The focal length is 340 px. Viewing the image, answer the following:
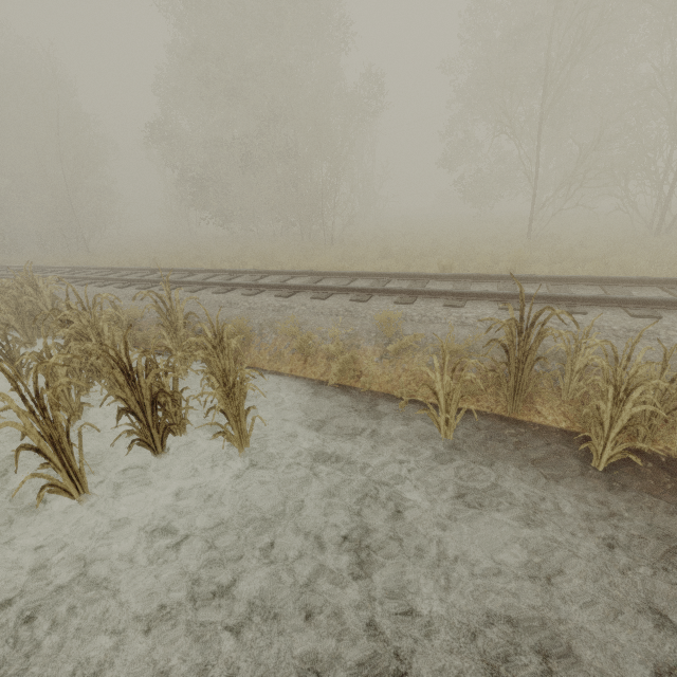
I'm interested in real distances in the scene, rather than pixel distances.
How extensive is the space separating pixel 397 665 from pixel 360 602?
18.4 inches

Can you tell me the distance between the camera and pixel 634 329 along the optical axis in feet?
17.3

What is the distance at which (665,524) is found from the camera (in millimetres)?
3068

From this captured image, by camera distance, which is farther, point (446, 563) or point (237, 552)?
point (237, 552)

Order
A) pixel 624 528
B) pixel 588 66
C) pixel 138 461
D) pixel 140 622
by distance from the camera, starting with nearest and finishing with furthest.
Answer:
pixel 140 622, pixel 624 528, pixel 138 461, pixel 588 66

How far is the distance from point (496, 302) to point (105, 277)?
11.9 metres

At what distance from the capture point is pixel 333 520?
11.2 ft

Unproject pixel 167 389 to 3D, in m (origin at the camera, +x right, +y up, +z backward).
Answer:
(-2.17, -0.65, -4.29)

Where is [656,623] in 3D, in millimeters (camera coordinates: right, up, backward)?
(2280, -2045, -2428)

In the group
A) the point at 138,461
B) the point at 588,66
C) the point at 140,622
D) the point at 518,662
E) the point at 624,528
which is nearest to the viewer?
the point at 518,662

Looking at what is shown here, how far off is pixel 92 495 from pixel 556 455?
17.8ft

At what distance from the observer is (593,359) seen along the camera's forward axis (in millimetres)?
3473

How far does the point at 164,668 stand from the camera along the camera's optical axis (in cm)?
243

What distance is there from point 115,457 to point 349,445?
317 centimetres

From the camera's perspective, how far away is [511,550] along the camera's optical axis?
2994mm

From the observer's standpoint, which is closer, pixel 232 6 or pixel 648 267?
pixel 648 267

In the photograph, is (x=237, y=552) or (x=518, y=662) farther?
(x=237, y=552)

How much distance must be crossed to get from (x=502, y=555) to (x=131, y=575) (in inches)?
131

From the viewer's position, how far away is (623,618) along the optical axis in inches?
97.3

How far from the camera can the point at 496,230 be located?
813 inches

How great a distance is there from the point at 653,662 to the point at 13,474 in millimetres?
6717

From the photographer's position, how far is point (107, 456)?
15.2ft
